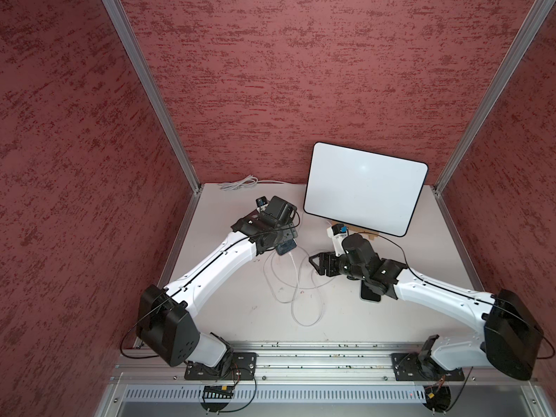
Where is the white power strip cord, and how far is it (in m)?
(250, 179), 1.220 m
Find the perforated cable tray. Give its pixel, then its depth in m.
(181, 394), 0.709 m
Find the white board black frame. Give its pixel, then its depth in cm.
(370, 190), 91.8 cm
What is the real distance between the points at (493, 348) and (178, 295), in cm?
54.6
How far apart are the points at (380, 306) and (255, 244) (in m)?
0.553
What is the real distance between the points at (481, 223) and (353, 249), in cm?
66.9
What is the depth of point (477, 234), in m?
1.002
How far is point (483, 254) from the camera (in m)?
0.968
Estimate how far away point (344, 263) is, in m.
0.693
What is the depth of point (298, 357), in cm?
77.8
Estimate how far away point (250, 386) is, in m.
0.716
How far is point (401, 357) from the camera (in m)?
0.761
